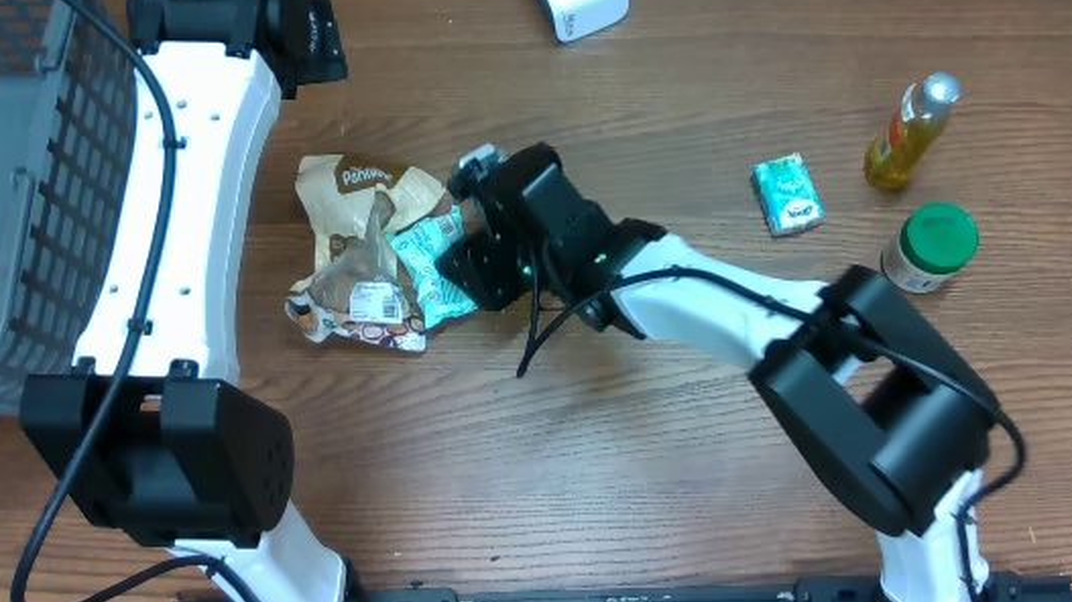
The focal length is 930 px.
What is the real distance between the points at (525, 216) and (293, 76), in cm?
20.0
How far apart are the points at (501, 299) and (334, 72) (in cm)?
24.0
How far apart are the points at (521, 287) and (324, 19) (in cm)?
28.2
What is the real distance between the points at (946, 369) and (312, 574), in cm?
43.5
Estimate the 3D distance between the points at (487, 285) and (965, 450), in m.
0.428
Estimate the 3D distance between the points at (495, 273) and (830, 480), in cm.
37.4
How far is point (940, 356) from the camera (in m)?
0.500
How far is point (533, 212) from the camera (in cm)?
70.9
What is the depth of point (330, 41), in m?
0.714
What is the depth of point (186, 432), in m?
0.417
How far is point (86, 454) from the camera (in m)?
0.430
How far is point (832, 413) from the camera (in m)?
0.483
